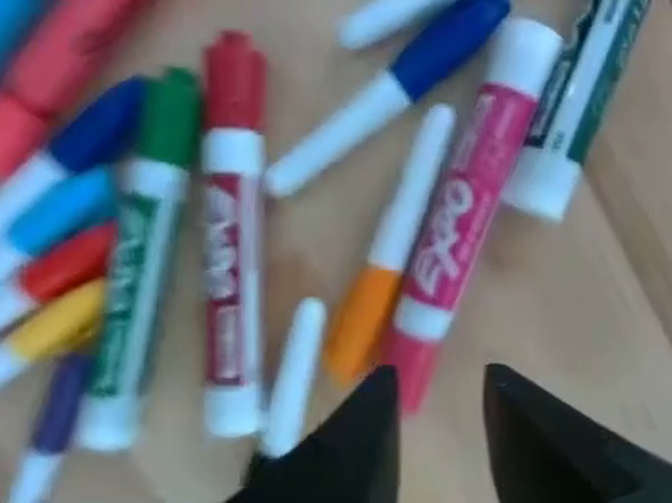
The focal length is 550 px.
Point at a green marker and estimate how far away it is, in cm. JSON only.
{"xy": [156, 179], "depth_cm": 16.3}
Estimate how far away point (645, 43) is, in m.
0.160
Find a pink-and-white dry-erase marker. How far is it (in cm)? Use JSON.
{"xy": [527, 41], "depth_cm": 14.9}
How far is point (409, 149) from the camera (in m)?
0.170
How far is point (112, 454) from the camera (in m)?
0.193
